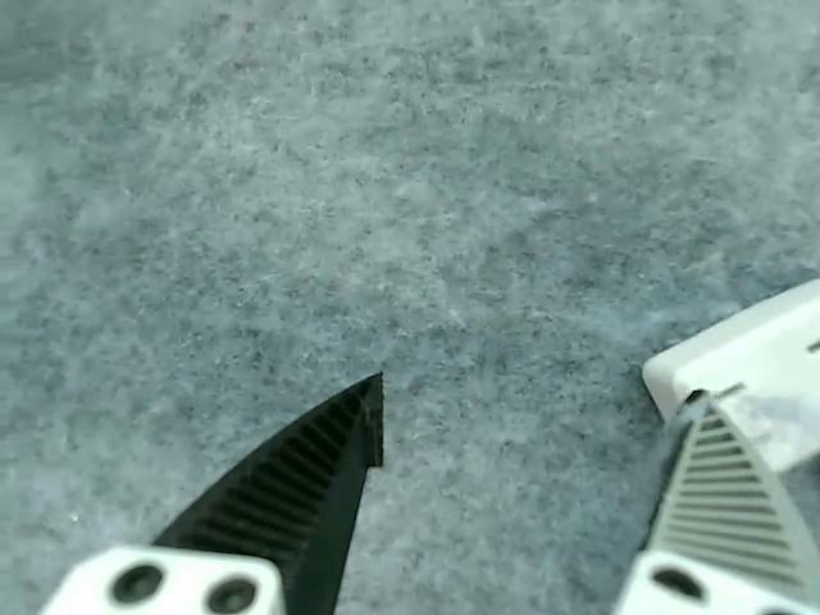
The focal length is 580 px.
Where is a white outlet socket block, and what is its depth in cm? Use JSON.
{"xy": [756, 359], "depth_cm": 11.8}
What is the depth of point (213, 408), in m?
0.14
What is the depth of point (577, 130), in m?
0.14
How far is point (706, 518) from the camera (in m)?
0.08
